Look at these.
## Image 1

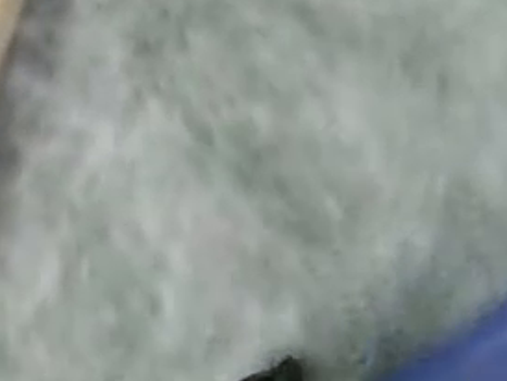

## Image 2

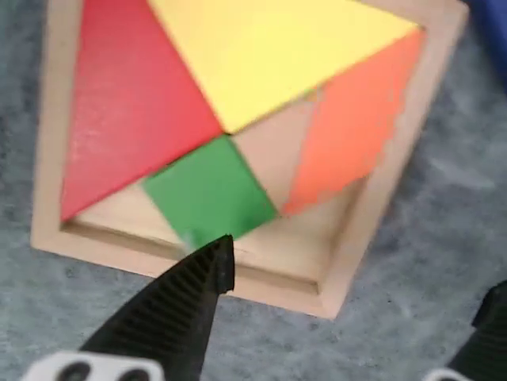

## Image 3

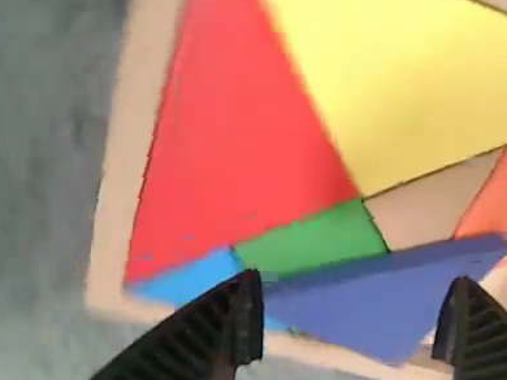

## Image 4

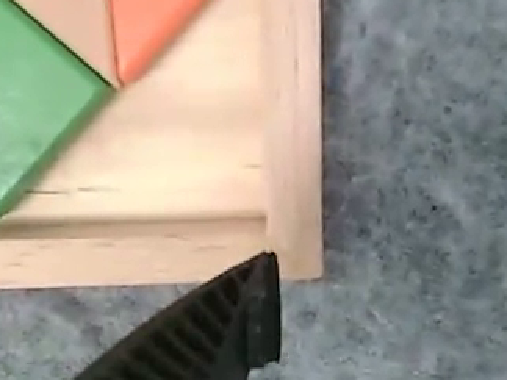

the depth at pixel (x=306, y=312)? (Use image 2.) Around 6.0 inches
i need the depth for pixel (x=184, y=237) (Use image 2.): Around 5.5 inches
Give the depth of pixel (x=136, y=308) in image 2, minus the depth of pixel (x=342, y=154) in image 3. -2.3 inches
